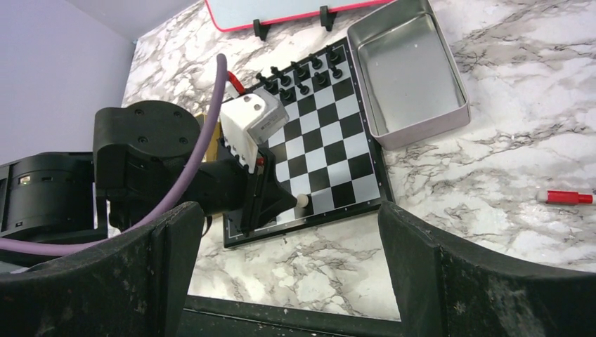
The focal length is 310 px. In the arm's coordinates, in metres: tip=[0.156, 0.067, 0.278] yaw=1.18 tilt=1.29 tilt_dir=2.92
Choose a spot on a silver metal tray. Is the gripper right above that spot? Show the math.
Silver metal tray: at (415, 96)
Where the gripper would land: (411, 254)
Gap right in the image: about 0.034 m
Gap up in the image: about 0.204 m
Image right, in the arm's axes = (cos(yaw), sin(yaw)) = (cos(1.18), sin(1.18)) = (0.381, 0.925)
Image up, in the arm's axes = (-sin(yaw), cos(yaw)) = (-0.925, 0.381)
Move = gap right * image right + gap up * image up = 0.034 * (0.381, 0.925) + 0.204 * (-0.925, 0.381) = (-0.176, 0.109) m
Goal = tip + move = (0.156, 0.067) + (-0.176, 0.109) = (-0.020, 0.176) m
Length of the move = sqrt((-0.176)^2 + 0.109^2) = 0.207 m
Lined up (within 0.02 m)? 0.207 >= 0.02, so no
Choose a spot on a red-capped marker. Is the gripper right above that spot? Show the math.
Red-capped marker: at (551, 196)
Where the gripper would land: (411, 254)
Gap right in the image: about 0.143 m
Gap up in the image: about 0.045 m
Image right, in the arm's axes = (cos(yaw), sin(yaw)) = (cos(1.18), sin(1.18)) = (0.381, 0.925)
Image up, in the arm's axes = (-sin(yaw), cos(yaw)) = (-0.925, 0.381)
Move = gap right * image right + gap up * image up = 0.143 * (0.381, 0.925) + 0.045 * (-0.925, 0.381) = (0.013, 0.149) m
Goal = tip + move = (0.156, 0.067) + (0.013, 0.149) = (0.169, 0.216) m
Length of the move = sqrt(0.013^2 + 0.149^2) = 0.150 m
Lined up (within 0.02 m)? 0.150 >= 0.02, so no
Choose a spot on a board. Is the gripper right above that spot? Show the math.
Board: at (323, 147)
Where the gripper would land: (411, 254)
Gap right in the image: about -0.100 m
Gap up in the image: about 0.157 m
Image right, in the arm's axes = (cos(yaw), sin(yaw)) = (cos(1.18), sin(1.18)) = (0.381, 0.925)
Image up, in the arm's axes = (-sin(yaw), cos(yaw)) = (-0.925, 0.381)
Move = gap right * image right + gap up * image up = -0.100 * (0.381, 0.925) + 0.157 * (-0.925, 0.381) = (-0.183, -0.033) m
Goal = tip + move = (0.156, 0.067) + (-0.183, -0.033) = (-0.027, 0.034) m
Length of the move = sqrt((-0.183)^2 + (-0.033)^2) = 0.186 m
Lined up (within 0.02 m)? 0.186 >= 0.02, so no
